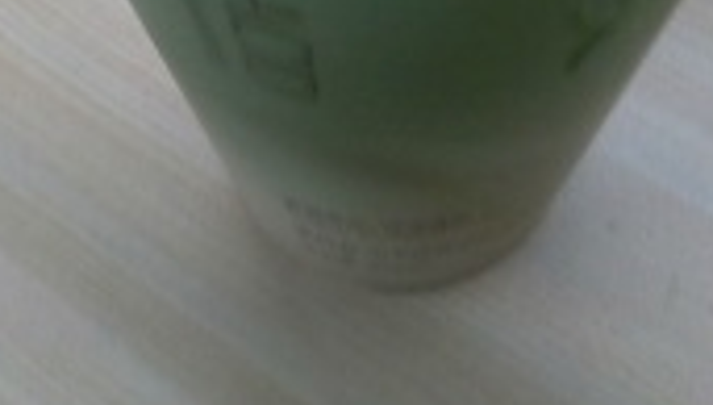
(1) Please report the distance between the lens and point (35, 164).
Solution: It's 0.208 metres away.
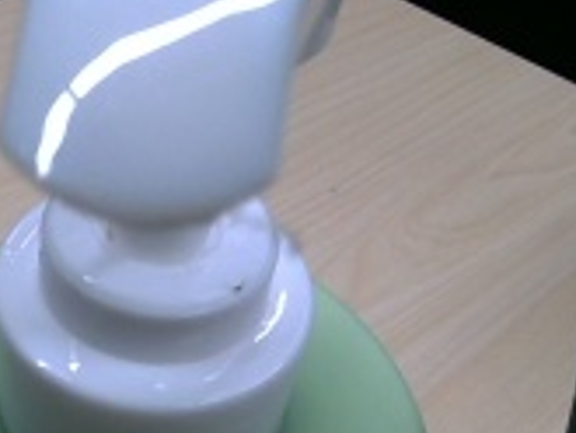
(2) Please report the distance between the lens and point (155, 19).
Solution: It's 0.071 metres away.
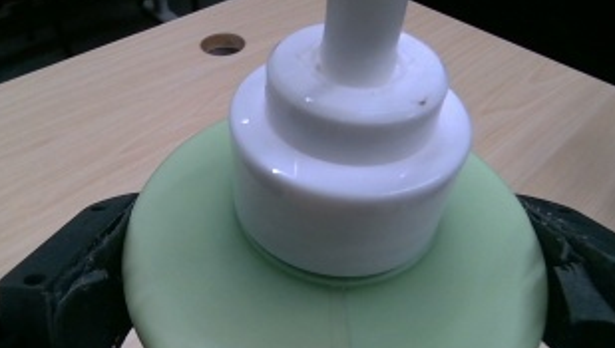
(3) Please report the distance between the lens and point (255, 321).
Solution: It's 0.067 metres away.
